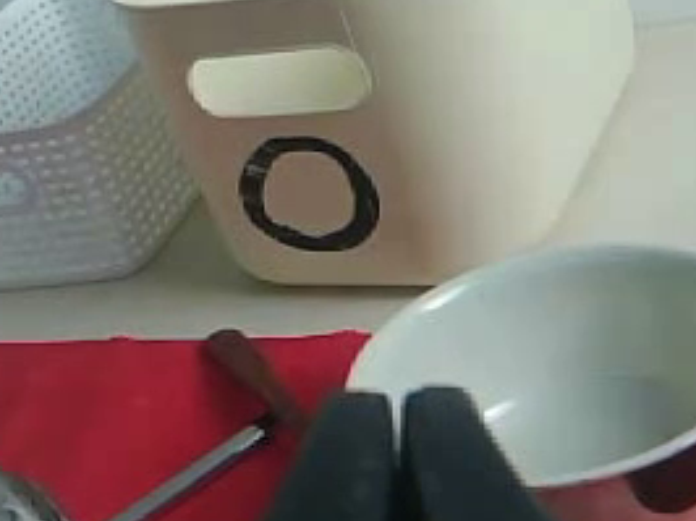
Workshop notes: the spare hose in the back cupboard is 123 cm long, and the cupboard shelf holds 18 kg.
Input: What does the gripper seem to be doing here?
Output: It seems to be gripping or handling the bowl by its rim.
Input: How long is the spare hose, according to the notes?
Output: 123 cm
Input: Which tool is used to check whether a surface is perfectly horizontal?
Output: A spirit level
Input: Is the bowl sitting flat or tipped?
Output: The bowl looks tipped to one side.
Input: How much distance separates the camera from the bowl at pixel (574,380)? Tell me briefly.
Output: The depth is 424mm.
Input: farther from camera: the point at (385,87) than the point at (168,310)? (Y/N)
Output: N
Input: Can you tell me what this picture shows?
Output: A dark two-fingered gripper reaches toward a pale bowl on a red cloth, with a utensil lying nearby and a cream bin and a perforated basket behind.
